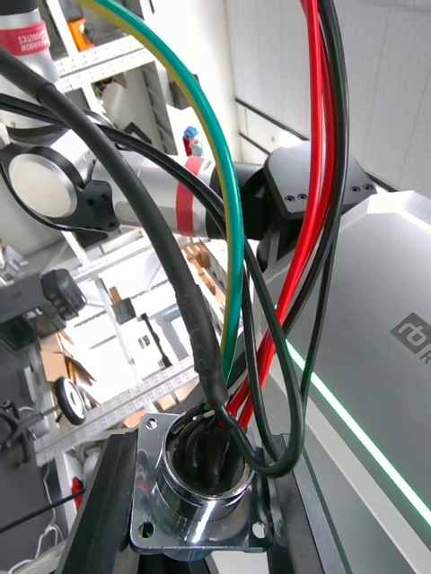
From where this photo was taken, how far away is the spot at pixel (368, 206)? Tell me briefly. Maybe 241mm.
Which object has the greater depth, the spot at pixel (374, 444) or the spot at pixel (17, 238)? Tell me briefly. The spot at pixel (17, 238) is the more distant one.
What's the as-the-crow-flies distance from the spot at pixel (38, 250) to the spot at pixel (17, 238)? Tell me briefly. Best guess: 263mm.
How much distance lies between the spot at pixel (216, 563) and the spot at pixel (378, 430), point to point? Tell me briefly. About 110mm.
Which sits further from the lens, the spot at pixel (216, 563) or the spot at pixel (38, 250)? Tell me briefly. It would be the spot at pixel (38, 250).
